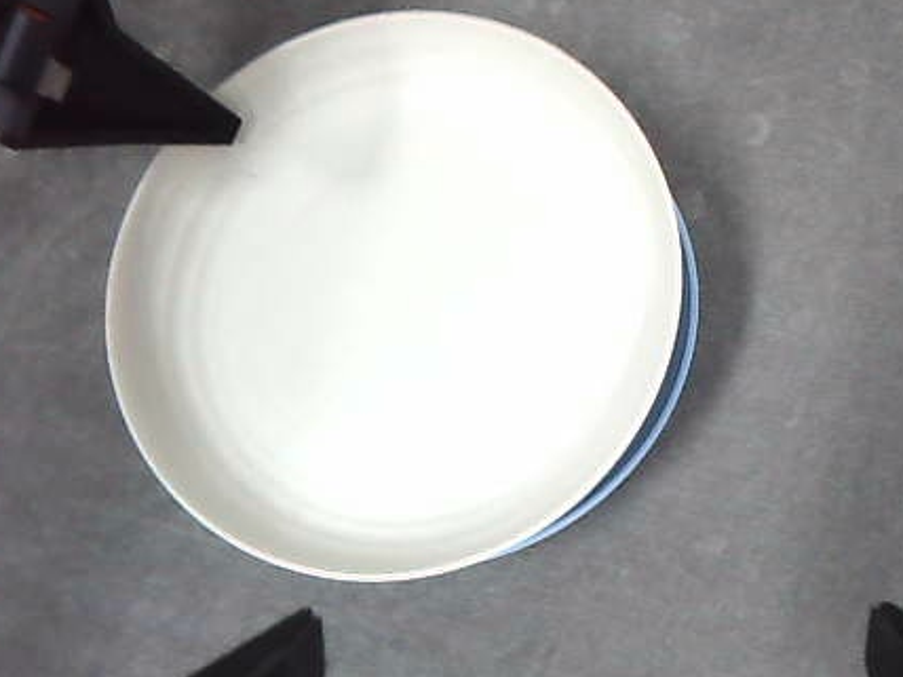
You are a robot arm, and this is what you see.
Please estimate how far the thin blue plate at (674, 382) lies ahead of the gripper tips along its pointing axis.
=> Approximately 22.2 cm.
Distance of the white plate at (399, 298) from the lens?
=> Approximately 37.0 cm.
For alignment with the thin blue plate at (674, 382), is a left correction of the hand required? (yes/no)
=> No.
